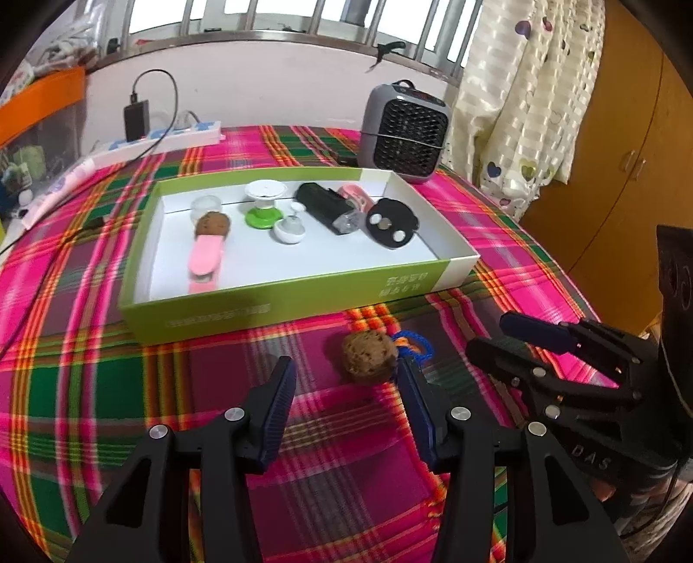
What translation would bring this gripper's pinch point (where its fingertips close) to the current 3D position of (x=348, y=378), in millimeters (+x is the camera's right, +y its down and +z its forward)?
(1, 11, 10)

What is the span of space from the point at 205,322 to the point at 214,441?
0.257 ft

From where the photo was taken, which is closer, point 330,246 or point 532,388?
point 532,388

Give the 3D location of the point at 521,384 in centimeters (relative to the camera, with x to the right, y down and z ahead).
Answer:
(8.6, 4.4, 10.6)

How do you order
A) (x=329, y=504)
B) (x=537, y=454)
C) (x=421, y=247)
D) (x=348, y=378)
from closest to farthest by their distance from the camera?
1. (x=537, y=454)
2. (x=329, y=504)
3. (x=348, y=378)
4. (x=421, y=247)

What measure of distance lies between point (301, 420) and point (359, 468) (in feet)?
0.12

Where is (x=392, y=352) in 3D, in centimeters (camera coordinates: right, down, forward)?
(2.3, 2.9, 12.8)

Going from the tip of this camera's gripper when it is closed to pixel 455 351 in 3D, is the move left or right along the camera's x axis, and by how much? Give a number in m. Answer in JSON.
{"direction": "right", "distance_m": 0.075}

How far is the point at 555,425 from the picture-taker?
2.71 inches

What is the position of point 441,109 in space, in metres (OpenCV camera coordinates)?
(0.120, -0.234, 0.263)

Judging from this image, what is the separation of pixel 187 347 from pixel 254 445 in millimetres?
88

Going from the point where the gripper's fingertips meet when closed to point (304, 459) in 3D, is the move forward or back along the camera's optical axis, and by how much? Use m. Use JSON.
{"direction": "back", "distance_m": 0.024}

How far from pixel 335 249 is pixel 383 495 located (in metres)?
0.17

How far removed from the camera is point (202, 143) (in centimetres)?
32.3

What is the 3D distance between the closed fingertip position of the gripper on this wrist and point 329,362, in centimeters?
1.7

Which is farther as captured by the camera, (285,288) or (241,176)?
(241,176)

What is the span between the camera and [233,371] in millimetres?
128

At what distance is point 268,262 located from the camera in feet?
0.60

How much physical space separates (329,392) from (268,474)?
54 millimetres

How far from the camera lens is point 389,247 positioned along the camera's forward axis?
225 mm

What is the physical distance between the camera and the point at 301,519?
0.283 feet

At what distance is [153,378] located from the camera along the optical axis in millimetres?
111

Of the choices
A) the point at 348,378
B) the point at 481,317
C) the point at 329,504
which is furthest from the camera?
the point at 481,317

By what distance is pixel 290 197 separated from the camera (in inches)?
9.57

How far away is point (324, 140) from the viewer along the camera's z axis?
1.379ft

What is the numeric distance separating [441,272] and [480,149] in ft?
2.27

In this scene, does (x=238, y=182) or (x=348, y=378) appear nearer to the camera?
(x=348, y=378)
